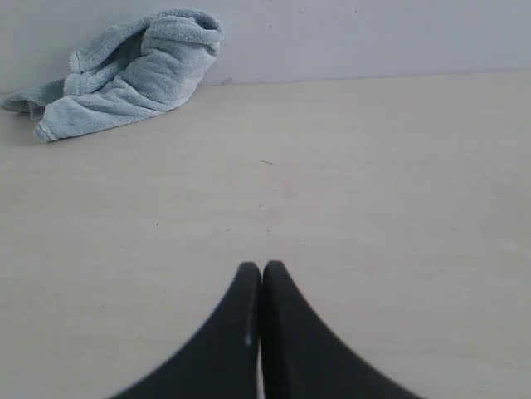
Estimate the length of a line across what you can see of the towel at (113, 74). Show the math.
Actual size ≈ 15.5 cm
Edges: (101, 34), (129, 124)
Size in the image = √((129 − 101)² + (124 − 34)²) = 94 px
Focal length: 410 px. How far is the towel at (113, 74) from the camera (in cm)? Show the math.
Depth = focal length × actual size ÷ size in the image = 410 × 15.5 ÷ 94 = 67.6 cm
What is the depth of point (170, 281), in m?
0.35
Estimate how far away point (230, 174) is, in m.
0.47
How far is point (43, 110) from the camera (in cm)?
68.9
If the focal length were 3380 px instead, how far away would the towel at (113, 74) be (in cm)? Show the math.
Depth = focal length × actual size ÷ size in the image = 3380 × 15.5 ÷ 94 = 557.3 cm
